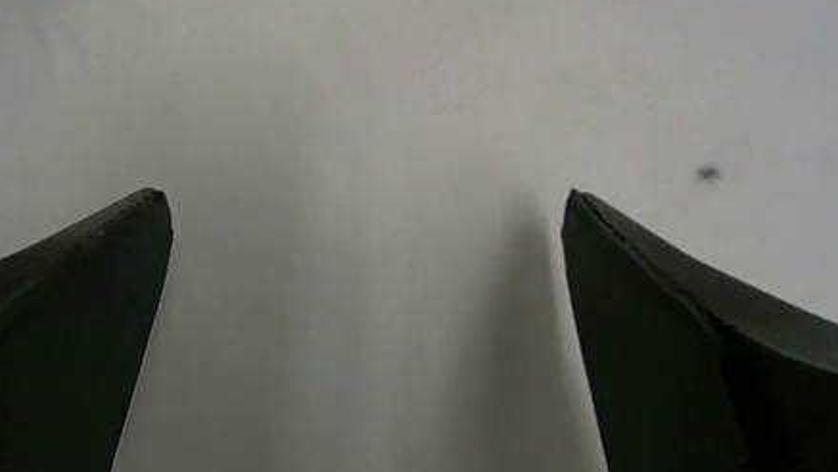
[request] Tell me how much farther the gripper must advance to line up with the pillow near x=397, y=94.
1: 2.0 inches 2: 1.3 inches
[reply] 2
